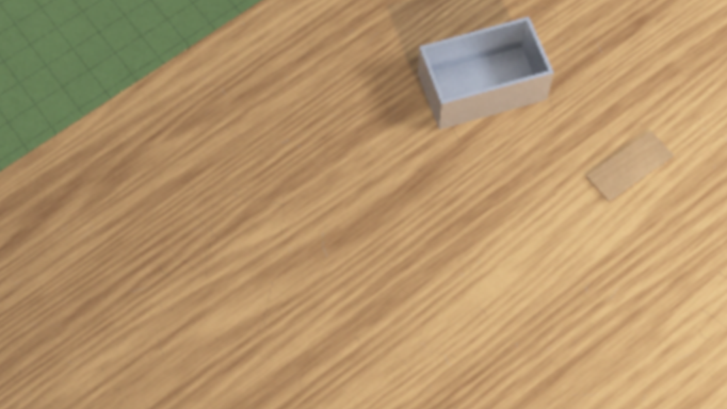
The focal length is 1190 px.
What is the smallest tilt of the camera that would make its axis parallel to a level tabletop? 67 degrees
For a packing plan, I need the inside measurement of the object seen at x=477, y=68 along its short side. 2.2 in
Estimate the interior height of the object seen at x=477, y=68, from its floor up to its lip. 1.9 in
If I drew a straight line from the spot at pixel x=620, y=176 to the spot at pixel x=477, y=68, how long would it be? 6.5 in
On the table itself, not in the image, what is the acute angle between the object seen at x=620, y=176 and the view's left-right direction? 36 degrees
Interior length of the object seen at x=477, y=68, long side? 3.9 in
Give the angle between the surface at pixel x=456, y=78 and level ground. 0 degrees
